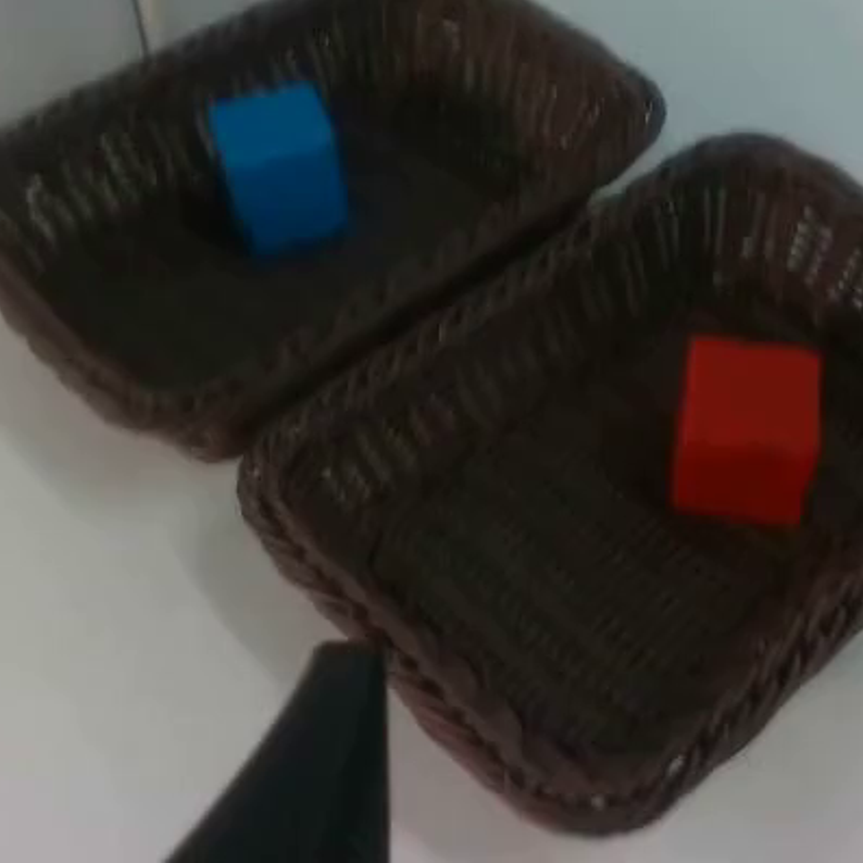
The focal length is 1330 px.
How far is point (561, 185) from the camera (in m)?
0.560
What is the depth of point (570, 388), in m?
0.563
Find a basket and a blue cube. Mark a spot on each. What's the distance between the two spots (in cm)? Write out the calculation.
Basket: at (464, 498), depth: about 52.7 cm
Blue cube: at (274, 140), depth: about 57.9 cm
Gap across the image: about 17.1 cm
Depth gap = 57.9 - 52.7 = 5.2 cm
Total distance = sqrt(gap across the image^2 + depth gap^2) = sqrt(17.1^2 + 5.2^2) = 17.9 cm
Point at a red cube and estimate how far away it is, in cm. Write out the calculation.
Position in the image: (748, 416)
Opposite edges: (738, 518), (760, 344)
Size in pixels = sqrt((760 - 738)^2 + (518 - 344)^2) = 175 px
Physical size: about 6.8 cm
Depth = focal length * physical size / size in pixels = 1330 * 6.8 / 175 = 51.7 cm
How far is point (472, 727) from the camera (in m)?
0.414
